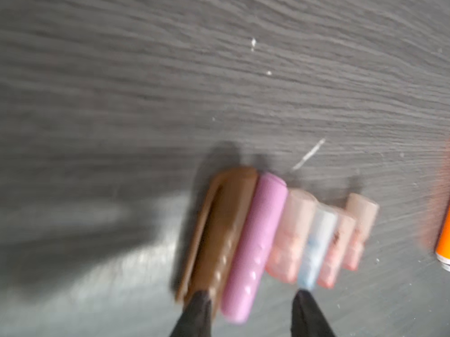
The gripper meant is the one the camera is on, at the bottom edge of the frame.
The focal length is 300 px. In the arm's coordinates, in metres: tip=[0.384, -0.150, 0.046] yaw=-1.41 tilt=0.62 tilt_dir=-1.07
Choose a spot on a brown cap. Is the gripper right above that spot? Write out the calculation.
Brown cap: pixel (217, 236)
Going straight down, the gripper lands at: (210, 268)
Gap right in the picture ≈ 0.003 m
Gap up in the picture ≈ 0.012 m
Picture right, in the arm's axes = (cos(yaw), sin(yaw)) = (cos(-1.41), sin(-1.41)) = (0.160, -0.987)
Picture up, in the arm's axes = (-sin(yaw), cos(yaw)) = (0.987, 0.160)
Move = gap right × picture right + gap up × picture up = 0.003 × (0.160, -0.987) + 0.012 × (0.987, 0.160) = (0.012, -0.001) m
New position = tip + move = (0.384, -0.150) + (0.012, -0.001) = (0.396, -0.151) m
Distance to move = √(0.012² + (-0.001)²) = 0.012 m
Lined up (within 0.02 m)? 0.012 < 0.02, so yes
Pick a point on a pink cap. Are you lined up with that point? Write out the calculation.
Pink cap: pixel (251, 250)
Going straight down, the gripper lands at: (210, 268)
Gap right in the picture ≈ 0.018 m
Gap up in the picture ≈ 0.002 m
Picture right, in the arm's axes = (cos(yaw), sin(yaw)) = (cos(-1.41), sin(-1.41)) = (0.160, -0.987)
Picture up, in the arm's axes = (-sin(yaw), cos(yaw)) = (0.987, 0.160)
Move = gap right × picture right + gap up × picture up = 0.018 × (0.160, -0.987) + 0.002 × (0.987, 0.160) = (0.005, -0.017) m
New position = tip + move = (0.384, -0.150) + (0.005, -0.017) = (0.389, -0.167) m
Distance to move = √(0.005² + (-0.017)²) = 0.018 m
Lined up (within 0.02 m)? 0.018 < 0.02, so yes
